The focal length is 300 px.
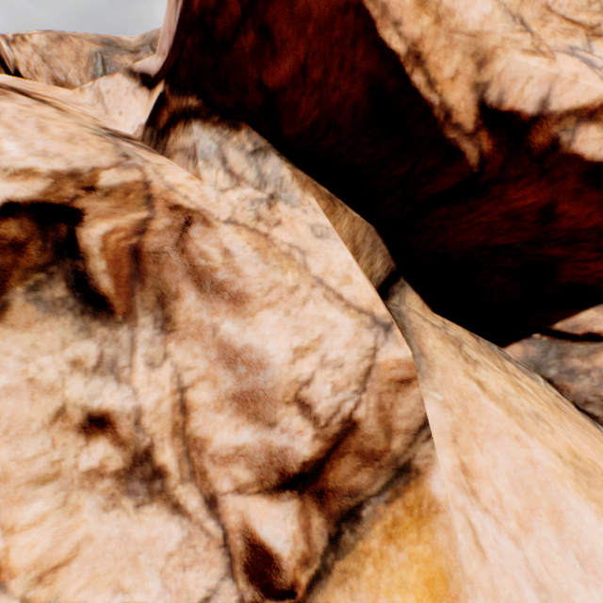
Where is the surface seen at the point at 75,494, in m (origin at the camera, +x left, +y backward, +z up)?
(2.67, -3.57, -2.28)

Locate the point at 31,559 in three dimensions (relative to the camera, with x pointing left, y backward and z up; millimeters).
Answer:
(2917, -3258, -2784)

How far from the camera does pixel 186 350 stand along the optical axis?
351cm

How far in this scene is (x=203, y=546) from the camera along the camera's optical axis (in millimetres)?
3545

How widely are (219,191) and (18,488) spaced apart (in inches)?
168

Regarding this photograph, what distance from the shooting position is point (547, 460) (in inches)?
155

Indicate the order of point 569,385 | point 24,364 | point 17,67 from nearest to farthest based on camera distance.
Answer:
point 24,364 < point 569,385 < point 17,67

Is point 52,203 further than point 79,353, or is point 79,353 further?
point 79,353

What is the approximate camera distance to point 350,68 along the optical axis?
3799 millimetres

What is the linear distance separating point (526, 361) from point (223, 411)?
238 inches

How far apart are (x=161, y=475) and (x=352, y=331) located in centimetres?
280

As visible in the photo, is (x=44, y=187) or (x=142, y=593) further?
(x=142, y=593)

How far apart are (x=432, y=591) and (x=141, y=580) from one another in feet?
10.8

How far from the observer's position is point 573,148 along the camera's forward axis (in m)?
4.03

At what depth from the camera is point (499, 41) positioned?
154 inches

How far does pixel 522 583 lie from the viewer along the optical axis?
3.01m

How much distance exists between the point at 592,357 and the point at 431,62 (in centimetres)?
572

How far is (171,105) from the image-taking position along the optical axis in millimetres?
4621

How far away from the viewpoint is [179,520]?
3541mm

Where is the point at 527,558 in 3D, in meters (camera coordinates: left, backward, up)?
(-2.36, -3.16, -2.69)

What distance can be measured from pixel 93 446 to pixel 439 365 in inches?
192

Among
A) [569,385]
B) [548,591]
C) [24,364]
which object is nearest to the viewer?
[548,591]

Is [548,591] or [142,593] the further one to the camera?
[142,593]
